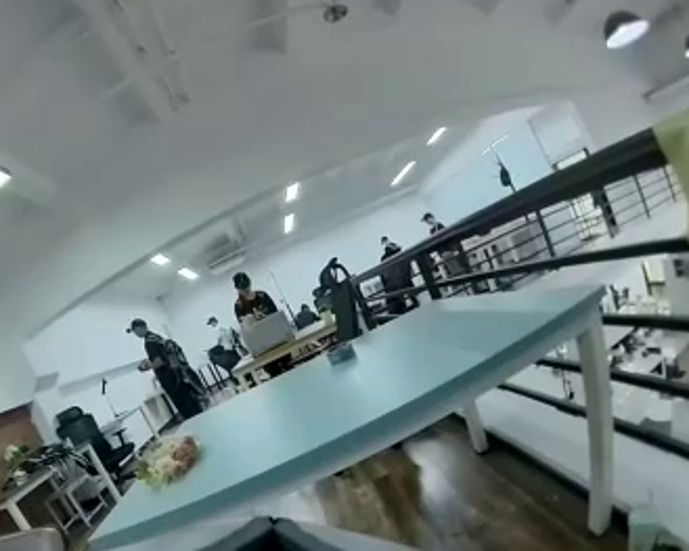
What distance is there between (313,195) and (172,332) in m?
3.670

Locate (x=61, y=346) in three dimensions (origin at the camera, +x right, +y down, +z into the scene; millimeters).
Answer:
(-3673, 719, 3058)

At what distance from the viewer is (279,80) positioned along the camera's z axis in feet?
10.669

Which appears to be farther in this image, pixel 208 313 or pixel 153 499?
pixel 208 313

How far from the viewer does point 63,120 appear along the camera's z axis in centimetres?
221.5

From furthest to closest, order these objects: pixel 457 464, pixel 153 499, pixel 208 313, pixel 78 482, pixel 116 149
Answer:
pixel 208 313
pixel 116 149
pixel 78 482
pixel 457 464
pixel 153 499

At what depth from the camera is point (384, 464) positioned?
1.502m

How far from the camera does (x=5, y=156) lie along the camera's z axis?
189.8 cm

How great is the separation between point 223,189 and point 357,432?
299.7 centimetres

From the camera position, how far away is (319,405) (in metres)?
0.661

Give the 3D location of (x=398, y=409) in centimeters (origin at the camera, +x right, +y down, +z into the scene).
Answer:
(9.7, 21.5, 49.8)

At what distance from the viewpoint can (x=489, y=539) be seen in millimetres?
819

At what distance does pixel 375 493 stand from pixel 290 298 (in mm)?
4759

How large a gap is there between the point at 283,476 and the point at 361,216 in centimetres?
598.8

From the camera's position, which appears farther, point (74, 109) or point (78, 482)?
point (74, 109)

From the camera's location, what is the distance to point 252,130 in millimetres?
3129

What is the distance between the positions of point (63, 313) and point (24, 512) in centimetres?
211.6

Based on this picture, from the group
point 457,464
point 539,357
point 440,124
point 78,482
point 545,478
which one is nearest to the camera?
point 539,357

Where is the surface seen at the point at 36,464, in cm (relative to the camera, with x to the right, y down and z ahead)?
(-245.6, 137.9, 146.1)

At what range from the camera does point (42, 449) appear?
1.694 metres

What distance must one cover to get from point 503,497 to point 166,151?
3.709 meters

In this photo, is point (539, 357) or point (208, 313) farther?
point (208, 313)

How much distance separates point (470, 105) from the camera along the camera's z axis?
3.731m
